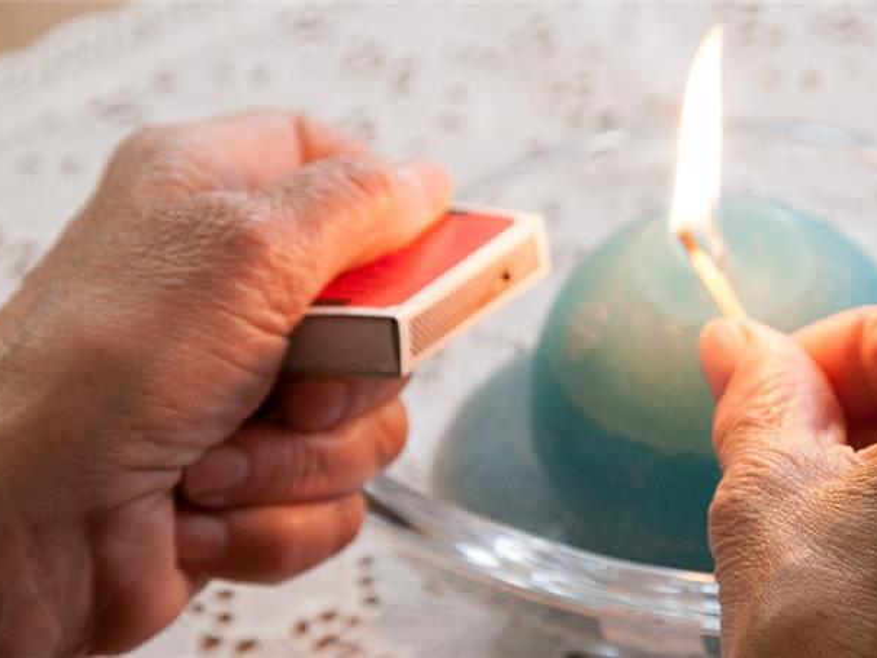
<question>Distance of the matchbox at 420,295 from the lens? Reply in plain English.</question>
<answer>As far as I can tell, the matchbox at 420,295 is 37.7 cm from the camera.</answer>
<question>Find the depth of the match stick at 712,278. Reply in plain English.</question>
<answer>The distance from the camera to the match stick at 712,278 is 39.4 cm.</answer>
<question>Judging from the image, how far is the point at 172,426 from the match stick at 712,278? Reply in plain English.</question>
<answer>The point at 172,426 and the match stick at 712,278 sit about 10.9 cm from each other.</answer>
<question>In three-dimensional space, how far apart are the matchbox at 420,295 and the point at 196,340? Reply in plain English.</question>
<answer>A straight line from the matchbox at 420,295 to the point at 196,340 would be 4.3 cm long.</answer>
<question>The point at 731,333 is how far from the camera? Reply in plain English.</question>
<answer>From the lens, the point at 731,333 is about 37.2 cm away.</answer>
<question>Can you tell how far the point at 196,340 is from the camera? Reply in plain English.</question>
<answer>The depth of the point at 196,340 is 37.8 cm.</answer>
<question>How far away from the viewer does the point at 172,426 sit? Reply in plain English.</question>
<answer>The point at 172,426 is at a depth of 38.3 cm.</answer>
